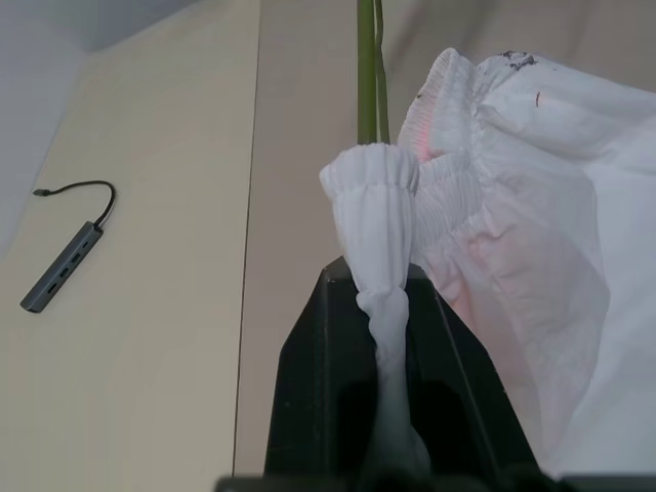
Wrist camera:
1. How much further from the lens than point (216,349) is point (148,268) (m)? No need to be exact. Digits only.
0.09
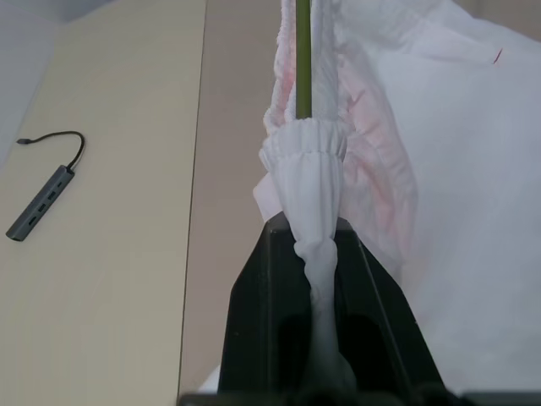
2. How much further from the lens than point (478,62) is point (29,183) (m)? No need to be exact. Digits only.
0.22
